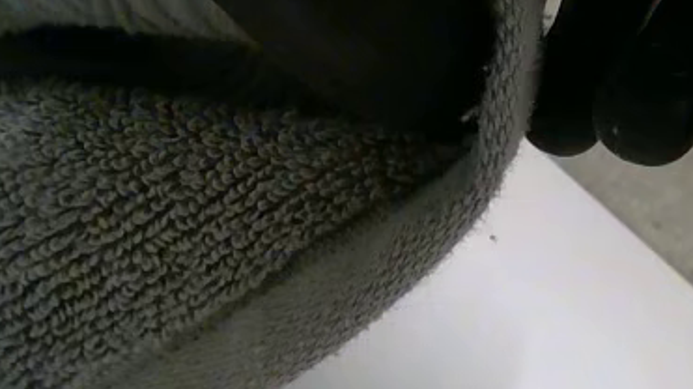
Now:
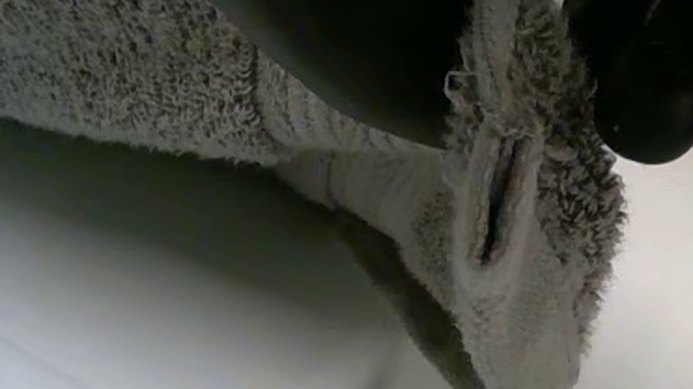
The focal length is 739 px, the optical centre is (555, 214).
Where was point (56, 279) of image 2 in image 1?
out of view
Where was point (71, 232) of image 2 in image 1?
out of view
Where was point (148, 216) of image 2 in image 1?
out of view
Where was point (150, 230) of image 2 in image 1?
out of view
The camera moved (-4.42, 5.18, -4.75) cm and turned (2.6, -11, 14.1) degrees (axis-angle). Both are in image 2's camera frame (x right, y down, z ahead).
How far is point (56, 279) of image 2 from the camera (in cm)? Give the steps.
Same point in image 1: out of view, so can't triangulate
Depth ≈ 19.8 cm
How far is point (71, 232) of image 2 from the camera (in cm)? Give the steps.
Same point in image 1: out of view, so can't triangulate
Depth ≈ 21.5 cm
